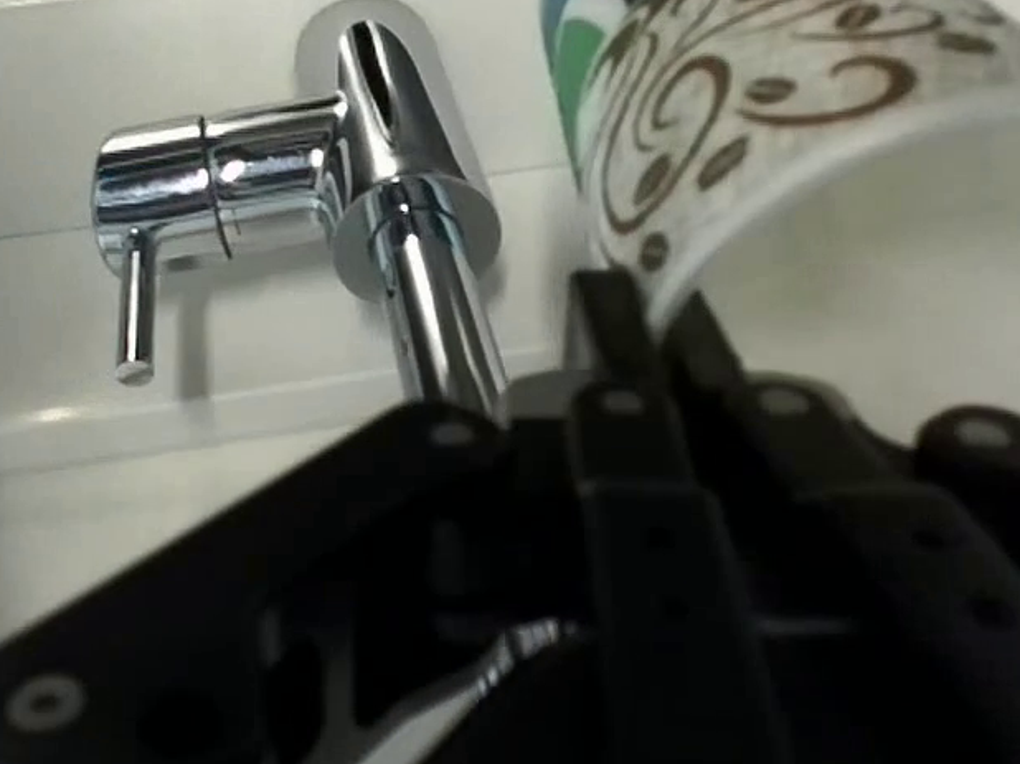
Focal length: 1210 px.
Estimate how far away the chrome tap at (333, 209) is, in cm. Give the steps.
Physical size: about 12.3 cm
Edge pixels: (94, 215), (492, 206)
Apparent size = sqrt((492 - 94)^2 + (215 - 206)^2) = 398 px
Depth = focal length * physical size / apparent size = 1210 * 12.3 / 398 = 37.4 cm
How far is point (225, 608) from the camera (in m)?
0.094
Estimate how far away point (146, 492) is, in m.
0.401
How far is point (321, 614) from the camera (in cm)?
10.1
